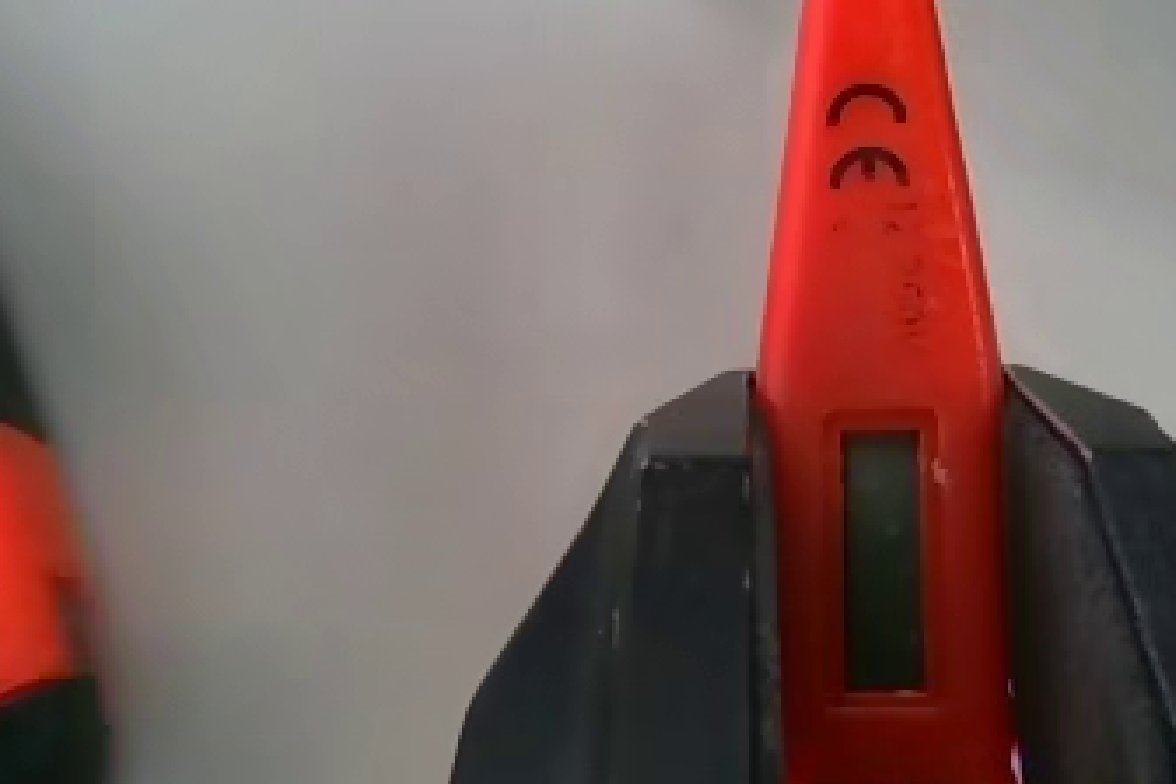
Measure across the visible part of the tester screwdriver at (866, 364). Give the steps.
Real size ≈ 1.5 cm
Edge pixels: (756, 368), (997, 361)
Apparent size = √((997 − 756)² + (368 − 361)²) = 241 px
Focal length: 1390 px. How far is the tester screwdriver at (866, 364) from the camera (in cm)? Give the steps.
Distance = focal length × real size ÷ apparent size = 1390 × 1.5 ÷ 241 = 8.7 cm
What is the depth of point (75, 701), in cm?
10.7
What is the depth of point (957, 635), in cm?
8.5
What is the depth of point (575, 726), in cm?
6.4
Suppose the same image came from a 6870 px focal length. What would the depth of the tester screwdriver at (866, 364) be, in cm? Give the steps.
Distance = focal length × real size ÷ apparent size = 6870 × 1.5 ÷ 241 = 42.8 cm
